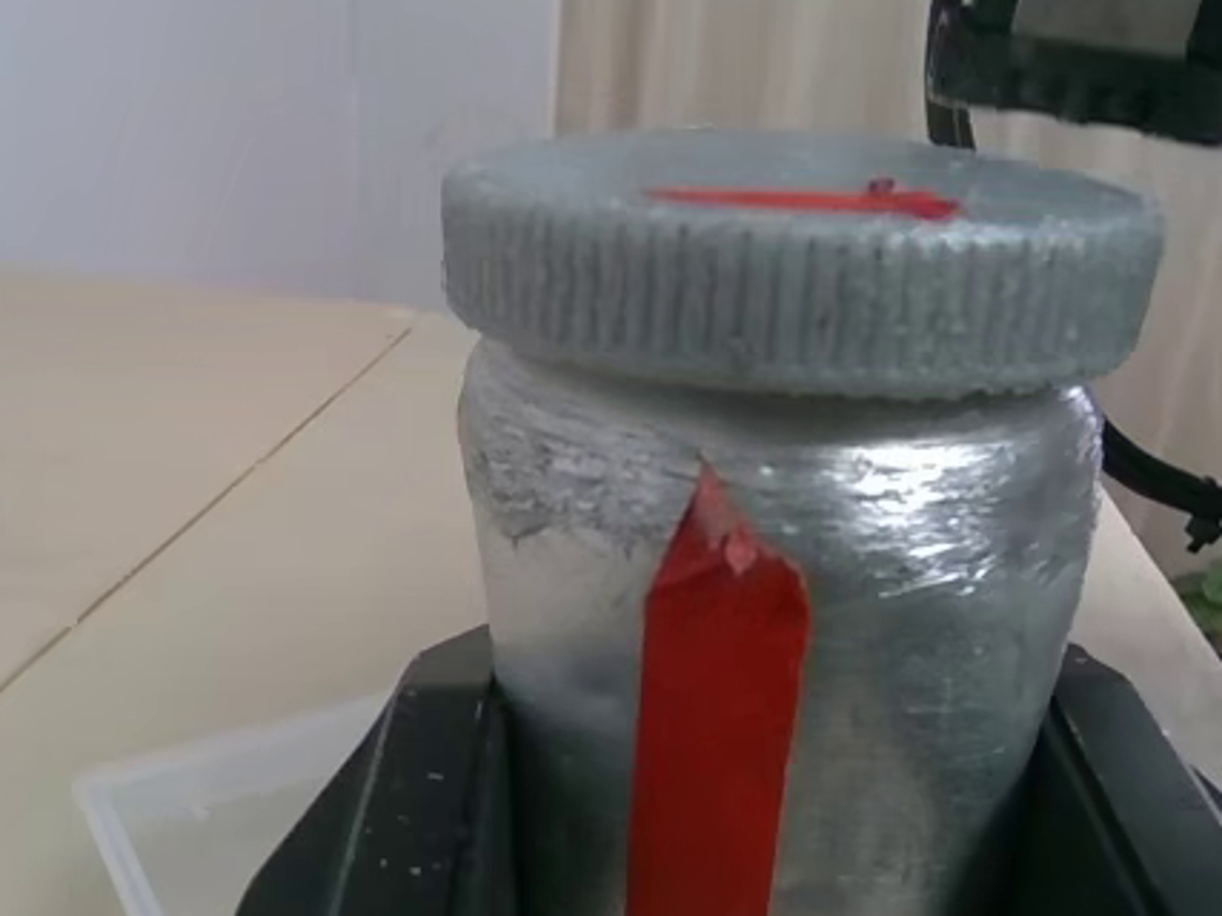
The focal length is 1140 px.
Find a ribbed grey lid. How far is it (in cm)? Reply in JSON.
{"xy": [802, 250], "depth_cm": 5.7}
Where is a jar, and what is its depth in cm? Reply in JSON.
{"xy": [774, 843], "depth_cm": 6.6}
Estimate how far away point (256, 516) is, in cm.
41.2
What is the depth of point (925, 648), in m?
0.065
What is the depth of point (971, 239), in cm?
5.8
